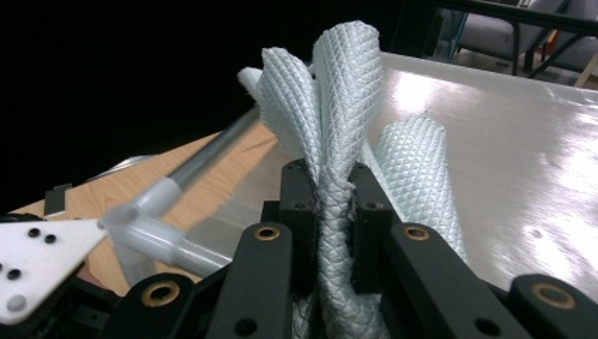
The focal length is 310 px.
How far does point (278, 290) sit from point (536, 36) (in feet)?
12.528

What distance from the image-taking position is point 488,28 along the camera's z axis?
8.609 ft

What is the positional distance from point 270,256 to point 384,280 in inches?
1.23

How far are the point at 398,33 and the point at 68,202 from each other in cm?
138.0

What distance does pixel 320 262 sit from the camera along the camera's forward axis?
0.083 metres

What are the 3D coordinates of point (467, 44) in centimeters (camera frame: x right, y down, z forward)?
(153.0, -112.7, 275.3)

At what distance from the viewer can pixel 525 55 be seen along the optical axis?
3084 mm

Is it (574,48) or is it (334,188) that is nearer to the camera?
(334,188)

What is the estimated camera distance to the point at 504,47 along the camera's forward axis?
2.791 metres

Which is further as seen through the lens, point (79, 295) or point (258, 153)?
point (258, 153)

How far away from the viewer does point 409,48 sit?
1.413m

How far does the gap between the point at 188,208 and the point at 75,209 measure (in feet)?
0.430

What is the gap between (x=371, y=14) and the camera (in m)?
1.266

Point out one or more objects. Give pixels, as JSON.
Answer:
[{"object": "cloth", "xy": [332, 127]}]

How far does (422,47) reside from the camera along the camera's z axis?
55.88 inches

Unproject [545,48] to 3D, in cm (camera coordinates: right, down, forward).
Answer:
(249.2, -121.6, 307.2)

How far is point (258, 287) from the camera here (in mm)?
56

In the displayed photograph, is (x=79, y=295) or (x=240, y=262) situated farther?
(x=79, y=295)
